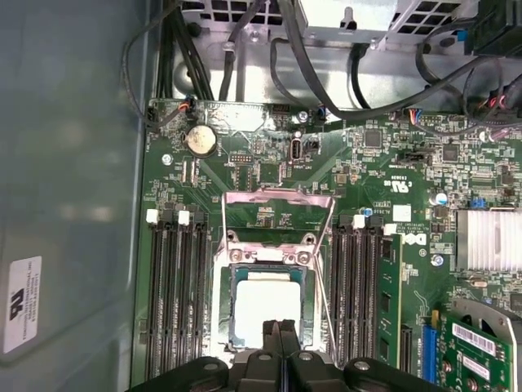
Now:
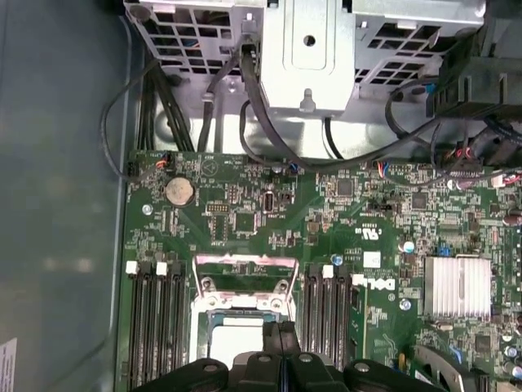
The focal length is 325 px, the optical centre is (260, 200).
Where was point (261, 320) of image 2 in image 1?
[287, 275]
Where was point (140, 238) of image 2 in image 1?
[160, 190]
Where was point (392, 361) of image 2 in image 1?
[424, 319]
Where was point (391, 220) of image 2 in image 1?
[421, 172]
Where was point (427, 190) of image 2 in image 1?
[459, 142]
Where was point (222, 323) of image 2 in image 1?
[246, 278]
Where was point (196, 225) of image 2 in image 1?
[218, 176]
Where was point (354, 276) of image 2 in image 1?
[386, 226]
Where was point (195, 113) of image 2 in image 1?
[215, 65]
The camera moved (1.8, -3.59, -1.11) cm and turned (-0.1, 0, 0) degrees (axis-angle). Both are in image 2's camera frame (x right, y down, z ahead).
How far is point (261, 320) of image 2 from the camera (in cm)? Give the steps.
Match in image 1: (287, 275)
Lens distortion: small
Corrected for the turn = (287, 275) rotated by (0.1, 0, 0) degrees = (287, 274)
Parallax in y = 274 - 320 = -46 px
Pixels from centre = 274 - 200 = 74 px
Depth = (focal length * move down - pixels from centre * move ahead) / parallax = (325 * (-3.59) - 74 * (-1.11)) / (-46) = (-1166.75 - (-82.14)) / (-46) = -1084.61 / (-46) = 23.6 cm
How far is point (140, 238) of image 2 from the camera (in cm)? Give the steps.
Match in image 1: (160, 190)
Lens distortion: small
Corrected for the turn = (160, 190) rotated by (0.1, 0, 0) degrees = (160, 189)
Parallax in y = 189 - 238 = -49 px
Pixels from centre = 189 - 200 = -11 px
Depth = (focal length * move down - pixels from centre * move ahead) / parallax = (325 * (-3.59) - (-11) * (-1.11)) / (-49) = (-1166.75 - 12.21) / (-49) = -1178.96 / (-49) = 24.1 cm
